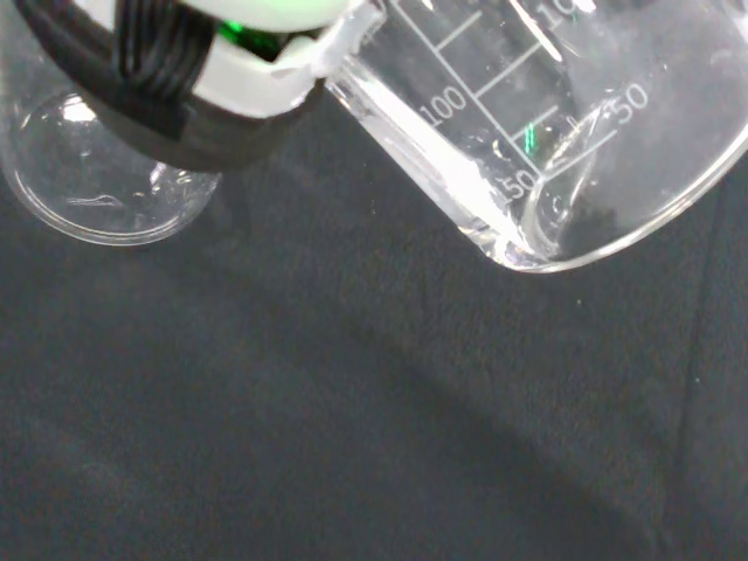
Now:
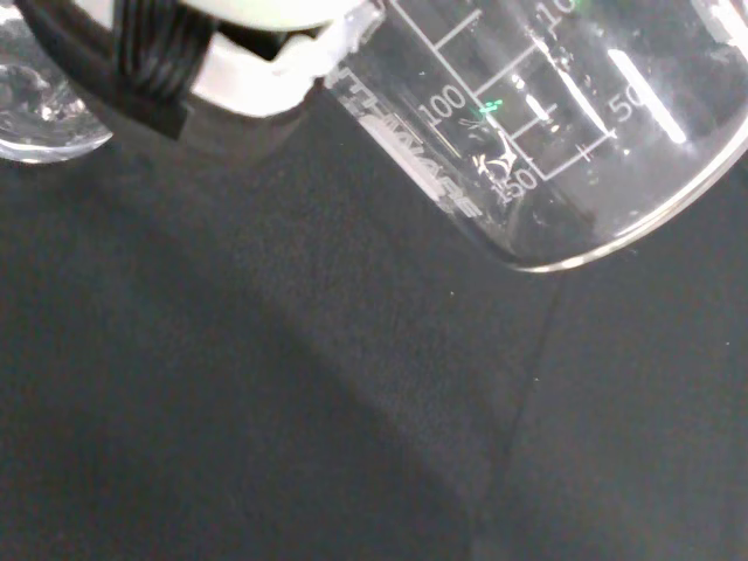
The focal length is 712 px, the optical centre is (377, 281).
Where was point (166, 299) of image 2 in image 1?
[281, 353]
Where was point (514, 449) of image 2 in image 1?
[686, 460]
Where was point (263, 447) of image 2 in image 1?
[402, 489]
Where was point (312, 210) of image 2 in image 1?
[412, 242]
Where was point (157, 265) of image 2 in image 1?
[267, 321]
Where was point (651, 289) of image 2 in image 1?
out of view
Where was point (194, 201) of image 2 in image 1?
[293, 253]
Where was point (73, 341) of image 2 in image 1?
[197, 407]
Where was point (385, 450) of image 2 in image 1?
[535, 478]
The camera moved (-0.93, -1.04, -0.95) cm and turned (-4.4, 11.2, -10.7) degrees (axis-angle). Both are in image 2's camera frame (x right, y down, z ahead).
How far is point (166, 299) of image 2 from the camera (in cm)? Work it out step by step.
Match in image 1: (281, 353)
Lens distortion: small
Without the rotation = (281, 353) rotated by (4.4, -11.2, 10.7) degrees = (128, 267)
Shift in x = 128 - 166 = -38 px
Pixels from centre = 128 - 377 = -249 px
Depth = (focal length * move right - pixels from centre * move ahead) / shift = (712 * (-0.93) - (-249) * (-0.95)) / (-38) = (-662.16 - 236.55) / (-38) = -898.71 / (-38) = 23.7 cm
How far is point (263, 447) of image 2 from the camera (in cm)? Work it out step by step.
Match in image 1: (402, 489)
Lens distortion: small
Without the rotation = (402, 489) rotated by (4.4, -11.2, 10.7) degrees = (229, 422)
Shift in x = 229 - 263 = -34 px
Pixels from centre = 229 - 377 = -148 px
Depth = (focal length * move right - pixels from centre * move ahead) / shift = (712 * (-0.93) - (-148) * (-0.95)) / (-34) = (-662.16 - 140.6) / (-34) = -802.76 / (-34) = 23.6 cm
